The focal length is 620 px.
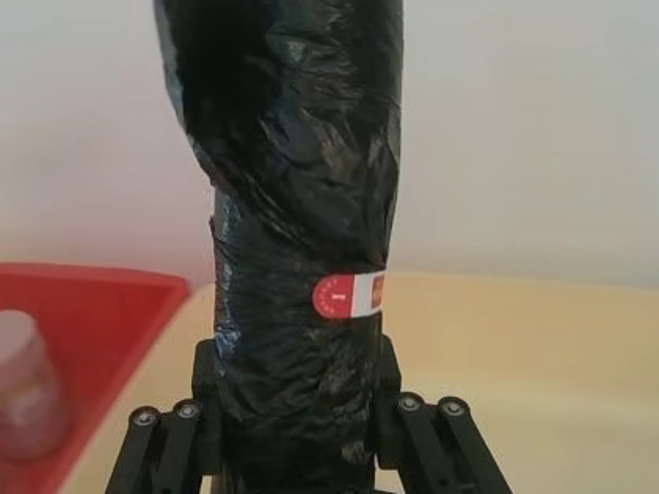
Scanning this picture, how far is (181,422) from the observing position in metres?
0.143

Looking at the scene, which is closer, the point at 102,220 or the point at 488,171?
the point at 488,171

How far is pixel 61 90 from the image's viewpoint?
1.438 ft

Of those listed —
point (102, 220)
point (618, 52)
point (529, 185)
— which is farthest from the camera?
point (102, 220)

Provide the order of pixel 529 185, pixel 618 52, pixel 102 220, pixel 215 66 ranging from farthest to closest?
pixel 102 220 > pixel 529 185 > pixel 618 52 > pixel 215 66

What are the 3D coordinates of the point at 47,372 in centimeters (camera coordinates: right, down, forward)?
(-16.6, 7.4, 35.2)

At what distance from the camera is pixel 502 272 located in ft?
1.445

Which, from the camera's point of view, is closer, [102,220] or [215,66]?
[215,66]

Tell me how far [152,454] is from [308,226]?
65mm

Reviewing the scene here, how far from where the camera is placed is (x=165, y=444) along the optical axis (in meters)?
0.140

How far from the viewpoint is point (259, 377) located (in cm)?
13.9

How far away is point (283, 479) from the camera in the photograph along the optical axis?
0.144m

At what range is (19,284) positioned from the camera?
1.421ft

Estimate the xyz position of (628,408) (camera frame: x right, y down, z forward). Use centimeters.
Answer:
(17.0, 9.2, 37.4)

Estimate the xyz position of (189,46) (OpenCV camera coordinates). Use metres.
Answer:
(-0.025, -0.036, 0.107)

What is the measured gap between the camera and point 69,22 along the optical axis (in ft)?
1.337

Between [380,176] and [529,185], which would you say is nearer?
[380,176]

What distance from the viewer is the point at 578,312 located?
36.9cm

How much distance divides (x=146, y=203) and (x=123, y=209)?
0.077 ft

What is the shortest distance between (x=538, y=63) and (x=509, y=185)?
0.080m

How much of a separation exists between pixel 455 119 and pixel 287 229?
0.292 metres

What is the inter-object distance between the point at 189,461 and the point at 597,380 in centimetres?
30.9

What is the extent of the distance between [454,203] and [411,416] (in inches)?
11.37
